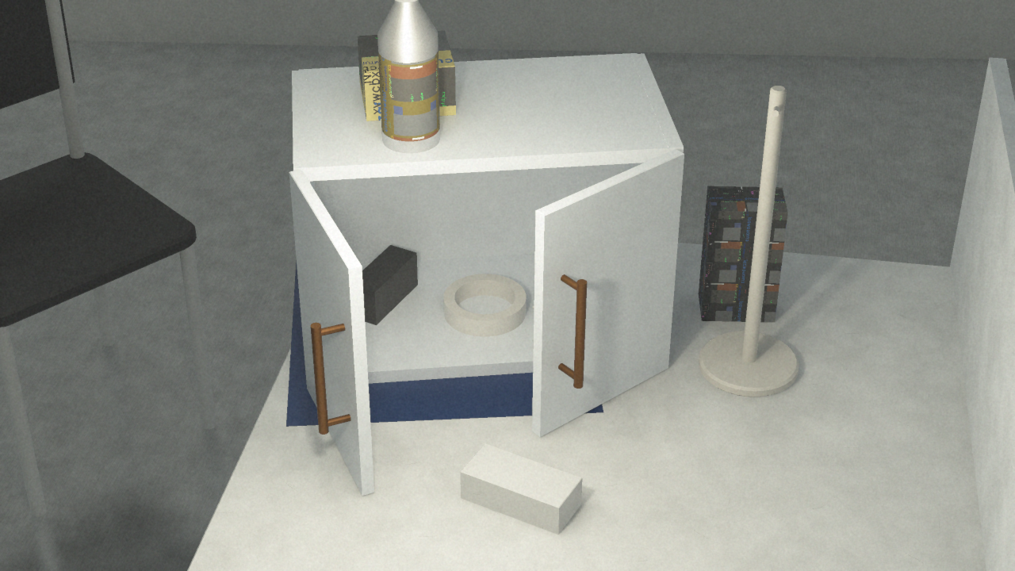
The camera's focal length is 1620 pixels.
[request] Which is nearer in depth, point (x=378, y=280) or point (x=139, y=175)? Tell me briefly.
[reply] Point (x=378, y=280) and point (x=139, y=175) differ in depth, and the closer of them is point (x=378, y=280).
[request] Could you check if the block seen at (x=388, y=281) is closer to the camera than 3.6 ft?
[reply] Nope.
[request] What's the distance to the box seen at (x=736, y=253) from the camera position? No need to be exact. Tell me briefly.
[reply] From where the picture was taken, the box seen at (x=736, y=253) is about 7 ft away.
